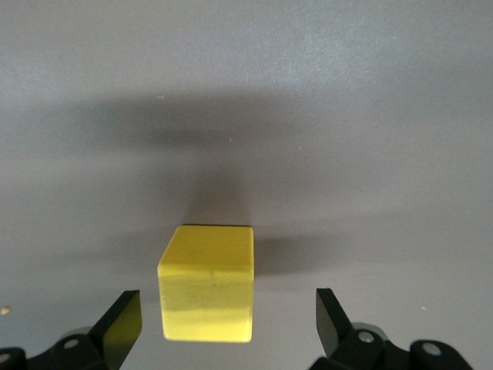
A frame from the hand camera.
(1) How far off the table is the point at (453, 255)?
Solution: 0.0 centimetres
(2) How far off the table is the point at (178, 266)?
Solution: 4.4 centimetres
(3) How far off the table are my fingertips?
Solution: 3.3 centimetres
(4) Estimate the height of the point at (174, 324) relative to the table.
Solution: 4.8 centimetres
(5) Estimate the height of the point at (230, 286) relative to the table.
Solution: 4.7 centimetres
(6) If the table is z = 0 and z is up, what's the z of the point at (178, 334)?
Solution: 4.8 centimetres
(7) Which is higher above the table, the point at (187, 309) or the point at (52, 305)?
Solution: the point at (187, 309)
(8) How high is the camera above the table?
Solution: 17.1 centimetres
